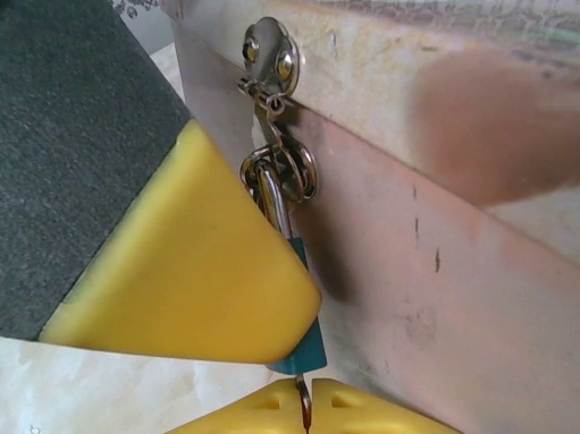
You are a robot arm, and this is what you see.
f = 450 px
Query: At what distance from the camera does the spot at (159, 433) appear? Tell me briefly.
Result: I'd say 17.4 centimeters.
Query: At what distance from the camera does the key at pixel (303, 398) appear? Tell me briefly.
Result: I'd say 8.0 centimeters.
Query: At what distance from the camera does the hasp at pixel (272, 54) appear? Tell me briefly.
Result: I'd say 7.7 centimeters.
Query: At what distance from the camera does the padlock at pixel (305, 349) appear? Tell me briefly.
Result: I'd say 8.3 centimeters.
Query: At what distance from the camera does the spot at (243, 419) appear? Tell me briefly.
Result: I'd say 7.2 centimeters.
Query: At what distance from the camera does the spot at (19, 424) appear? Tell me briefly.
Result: I'd say 20.0 centimeters.
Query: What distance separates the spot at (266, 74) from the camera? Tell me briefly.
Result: It's 8.0 centimeters away.
